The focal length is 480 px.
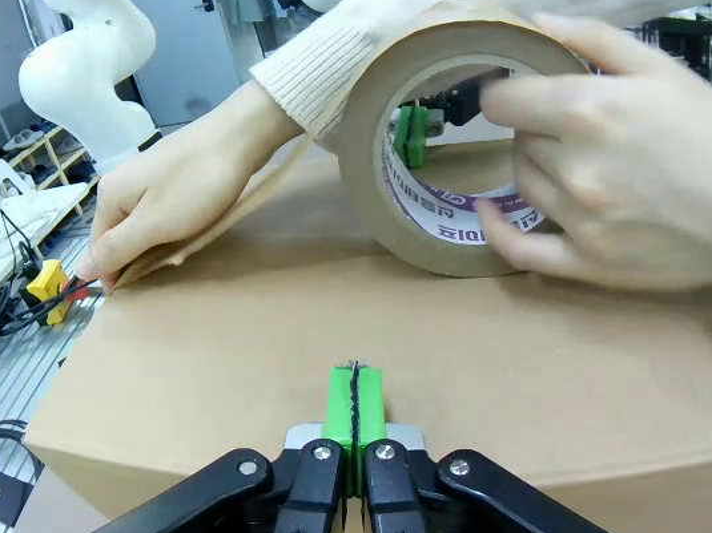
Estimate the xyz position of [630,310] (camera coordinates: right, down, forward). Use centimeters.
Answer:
(11.3, 1.8, 17.6)

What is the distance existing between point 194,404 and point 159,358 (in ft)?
0.12

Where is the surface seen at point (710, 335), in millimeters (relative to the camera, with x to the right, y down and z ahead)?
(142, 28, 154)

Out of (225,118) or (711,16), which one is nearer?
(225,118)

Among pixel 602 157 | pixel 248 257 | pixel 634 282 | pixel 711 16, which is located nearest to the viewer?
pixel 602 157

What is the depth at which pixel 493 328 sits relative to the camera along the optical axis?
0.603ft

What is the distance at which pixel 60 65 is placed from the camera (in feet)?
1.59

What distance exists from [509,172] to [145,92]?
4.14 meters

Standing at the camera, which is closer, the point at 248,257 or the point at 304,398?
the point at 304,398

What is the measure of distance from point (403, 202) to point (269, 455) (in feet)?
0.38

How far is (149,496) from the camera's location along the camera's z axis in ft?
0.58

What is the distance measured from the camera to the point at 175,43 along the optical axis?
131.97 inches

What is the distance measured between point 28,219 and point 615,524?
109.3 cm

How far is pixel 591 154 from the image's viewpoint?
0.488ft

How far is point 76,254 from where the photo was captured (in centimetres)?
84.5

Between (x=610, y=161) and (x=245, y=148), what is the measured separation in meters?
0.16

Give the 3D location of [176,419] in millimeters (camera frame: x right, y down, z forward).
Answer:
(-70, 61, 174)

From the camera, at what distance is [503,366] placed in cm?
16.9

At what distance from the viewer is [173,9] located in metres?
3.15

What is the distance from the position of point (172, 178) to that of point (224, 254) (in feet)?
0.18

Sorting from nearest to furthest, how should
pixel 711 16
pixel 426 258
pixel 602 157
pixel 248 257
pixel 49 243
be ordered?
pixel 602 157
pixel 426 258
pixel 248 257
pixel 49 243
pixel 711 16

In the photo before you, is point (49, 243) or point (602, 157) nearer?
point (602, 157)

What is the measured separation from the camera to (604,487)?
0.416 feet
